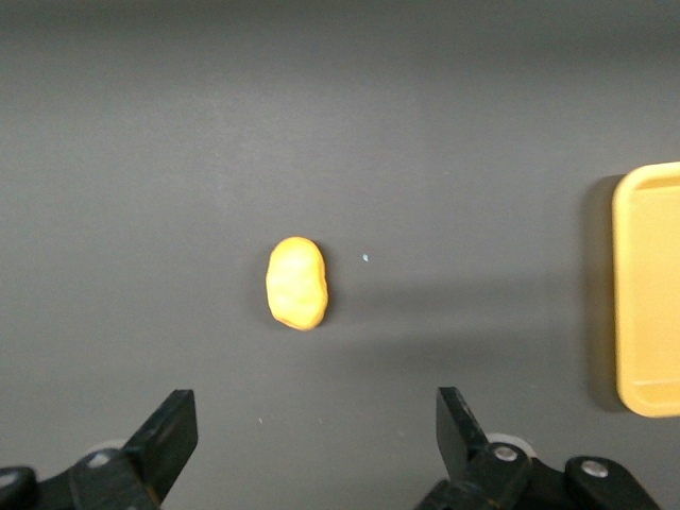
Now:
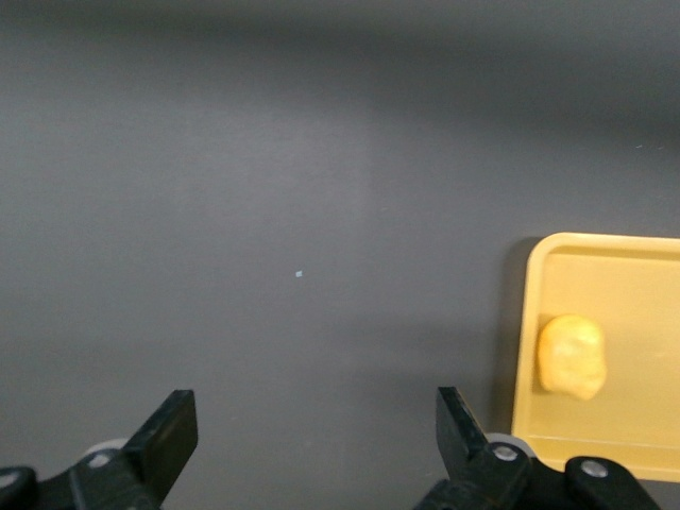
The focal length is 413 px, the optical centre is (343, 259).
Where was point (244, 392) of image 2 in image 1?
[330, 392]
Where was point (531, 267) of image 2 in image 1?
[617, 207]
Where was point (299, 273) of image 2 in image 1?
[365, 258]
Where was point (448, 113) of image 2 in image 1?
[500, 55]
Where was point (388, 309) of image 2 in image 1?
[467, 278]
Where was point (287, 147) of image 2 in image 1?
[331, 122]
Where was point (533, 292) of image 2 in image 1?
[623, 233]
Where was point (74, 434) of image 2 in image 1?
hidden
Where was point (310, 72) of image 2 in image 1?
[343, 35]
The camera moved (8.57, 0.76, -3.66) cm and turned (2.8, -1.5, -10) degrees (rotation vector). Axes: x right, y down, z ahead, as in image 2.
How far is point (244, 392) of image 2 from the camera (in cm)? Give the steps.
Match in image 1: (330, 392)
Lens distortion: small
Without the rotation = (330, 392) rotated by (-2.8, 1.5, 10) degrees = (316, 411)
Shift in x = 316 - 244 = 72 px
Pixels from centre = 316 - 343 = -27 px
Depth = (focal length × move right - pixels from centre × move ahead) / shift = (413 × 8.57 - (-27) × (-3.66)) / 72 = (3539.41 - 98.82) / 72 = 3440.59 / 72 = 47.8 cm
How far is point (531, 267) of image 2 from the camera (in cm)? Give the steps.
Match in image 1: (617, 207)
Lens distortion: small
Without the rotation = (617, 207) rotated by (-2.8, 1.5, 10) degrees = (635, 277)
Shift in x = 635 - 531 = 104 px
Pixels from centre = 635 - 343 = 292 px
Depth = (focal length × move right - pixels from centre × move ahead) / shift = (413 × 8.57 - 292 × (-3.66)) / 104 = (3539.41 - (-1068.72)) / 104 = 4608.13 / 104 = 44.3 cm
